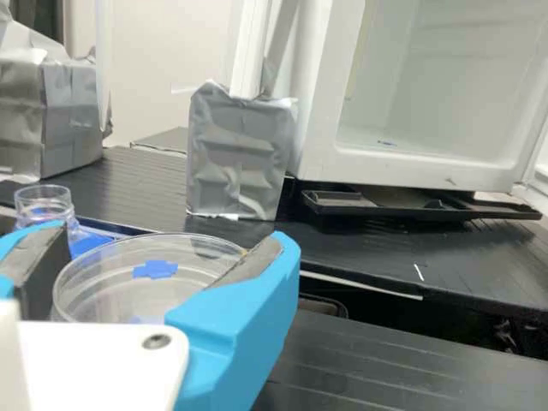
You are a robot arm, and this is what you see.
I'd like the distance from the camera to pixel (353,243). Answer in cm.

34.6 centimeters

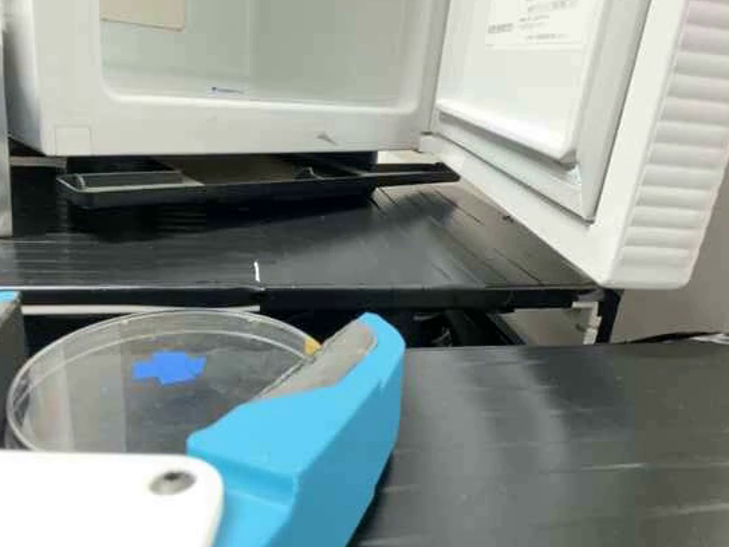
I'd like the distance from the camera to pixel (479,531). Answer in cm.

14.6 centimeters

